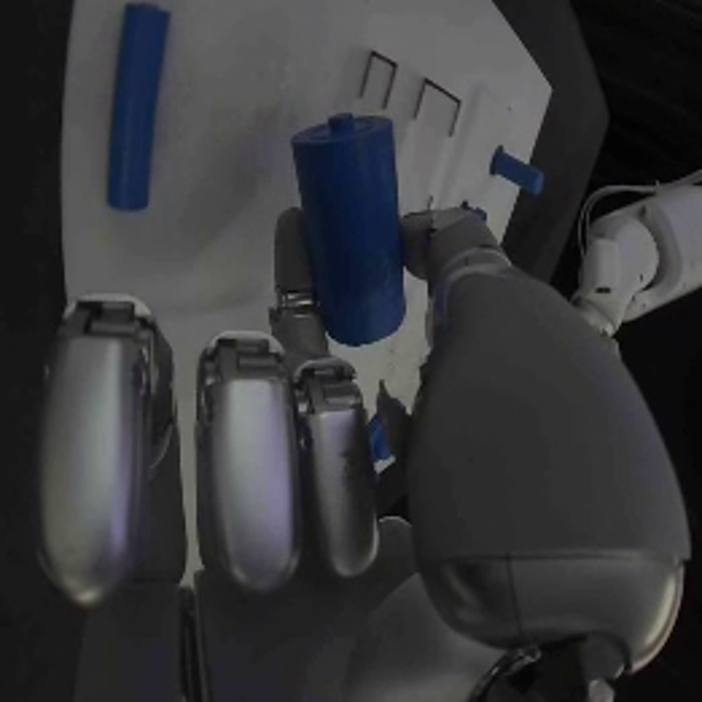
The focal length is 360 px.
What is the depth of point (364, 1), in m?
0.14
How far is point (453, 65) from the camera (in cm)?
20.2
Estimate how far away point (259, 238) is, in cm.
15.8
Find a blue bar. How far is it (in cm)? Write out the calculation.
Position in the image: (135, 108)
Endpoints: (123, 211), (146, 3)
Apparent size = sqrt((146 - 123)^2 + (211 - 3)^2) = 209 px
True size ≈ 5.1 cm
Depth = focal length * true size / apparent size = 360 * 5.1 / 209 = 8.8 cm
